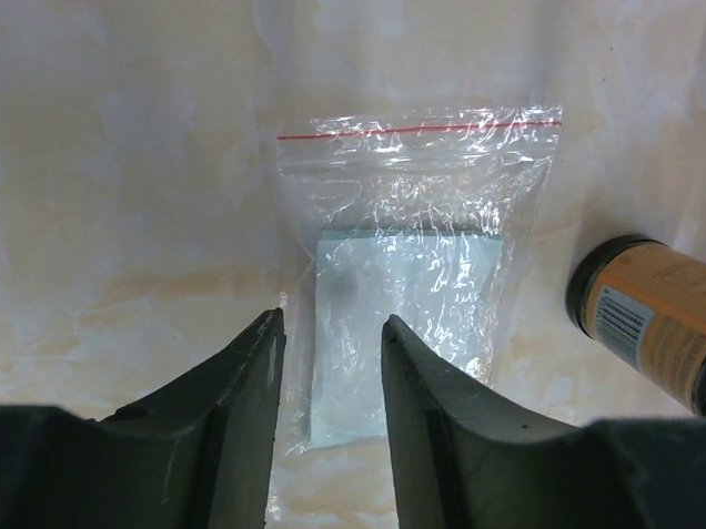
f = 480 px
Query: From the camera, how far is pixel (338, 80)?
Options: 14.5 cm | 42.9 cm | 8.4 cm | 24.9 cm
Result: 14.5 cm
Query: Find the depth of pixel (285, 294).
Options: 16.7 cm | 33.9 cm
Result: 16.7 cm
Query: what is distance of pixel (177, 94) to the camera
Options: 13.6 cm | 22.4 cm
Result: 13.6 cm
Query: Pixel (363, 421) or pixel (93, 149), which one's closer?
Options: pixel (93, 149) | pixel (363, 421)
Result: pixel (93, 149)
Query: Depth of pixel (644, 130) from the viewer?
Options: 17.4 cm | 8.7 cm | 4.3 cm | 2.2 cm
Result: 17.4 cm
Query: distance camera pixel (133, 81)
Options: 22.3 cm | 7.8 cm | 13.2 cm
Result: 13.2 cm
